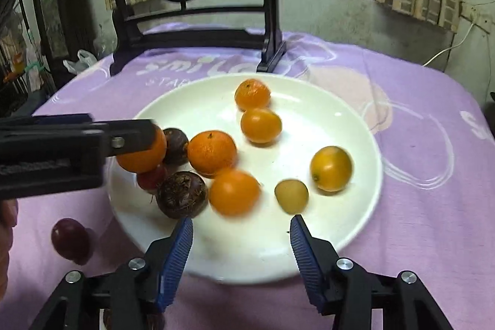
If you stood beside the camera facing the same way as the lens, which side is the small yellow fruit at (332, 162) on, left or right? right
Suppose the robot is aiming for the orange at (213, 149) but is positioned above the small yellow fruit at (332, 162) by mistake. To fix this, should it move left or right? left
